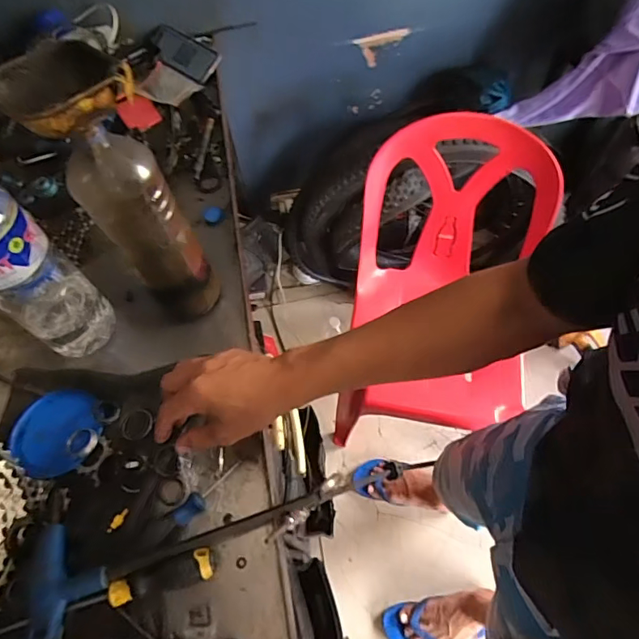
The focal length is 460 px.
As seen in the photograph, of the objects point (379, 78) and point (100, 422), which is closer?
point (100, 422)

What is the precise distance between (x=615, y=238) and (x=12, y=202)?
0.52 m

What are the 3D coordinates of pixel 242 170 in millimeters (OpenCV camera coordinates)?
(-223, -436, 1298)

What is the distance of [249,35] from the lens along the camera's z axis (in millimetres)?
944

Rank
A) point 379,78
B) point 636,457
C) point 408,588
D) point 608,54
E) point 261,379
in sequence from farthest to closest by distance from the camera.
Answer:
point 408,588, point 379,78, point 608,54, point 261,379, point 636,457

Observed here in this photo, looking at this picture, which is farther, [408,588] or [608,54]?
[408,588]

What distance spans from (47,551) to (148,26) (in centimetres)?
95.9

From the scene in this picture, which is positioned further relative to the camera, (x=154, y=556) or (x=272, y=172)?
(x=272, y=172)

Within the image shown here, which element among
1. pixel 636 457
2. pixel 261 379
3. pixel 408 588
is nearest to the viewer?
pixel 636 457

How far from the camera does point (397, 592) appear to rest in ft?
4.06

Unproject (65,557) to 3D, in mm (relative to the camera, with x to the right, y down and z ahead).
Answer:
(-260, 238, 506)

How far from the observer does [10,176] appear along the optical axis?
716 mm

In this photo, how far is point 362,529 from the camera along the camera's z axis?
1.28 meters

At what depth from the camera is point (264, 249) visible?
1353 millimetres

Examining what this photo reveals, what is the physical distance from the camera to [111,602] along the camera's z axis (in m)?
0.49

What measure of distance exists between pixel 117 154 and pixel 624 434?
0.45m

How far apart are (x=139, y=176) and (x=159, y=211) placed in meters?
0.05

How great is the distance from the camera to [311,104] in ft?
3.76

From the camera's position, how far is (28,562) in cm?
50.7

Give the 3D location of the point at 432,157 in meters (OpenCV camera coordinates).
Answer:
(0.238, -0.344, 0.942)

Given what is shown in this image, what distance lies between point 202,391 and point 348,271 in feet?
3.37

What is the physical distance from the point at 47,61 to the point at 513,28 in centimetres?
104.4

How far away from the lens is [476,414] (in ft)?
3.26
